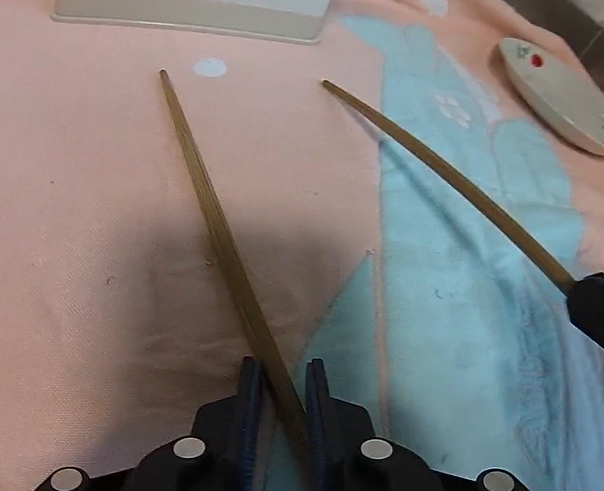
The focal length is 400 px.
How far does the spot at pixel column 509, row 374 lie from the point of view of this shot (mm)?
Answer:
155 mm.
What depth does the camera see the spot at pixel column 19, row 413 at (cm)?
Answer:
9.2 cm.
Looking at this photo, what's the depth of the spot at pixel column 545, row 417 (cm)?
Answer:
14.9 cm.
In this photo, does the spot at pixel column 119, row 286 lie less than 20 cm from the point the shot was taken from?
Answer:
Yes.
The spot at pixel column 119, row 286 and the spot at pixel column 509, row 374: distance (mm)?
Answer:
164 mm.
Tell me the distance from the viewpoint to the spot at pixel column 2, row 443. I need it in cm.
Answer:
8.5 cm.
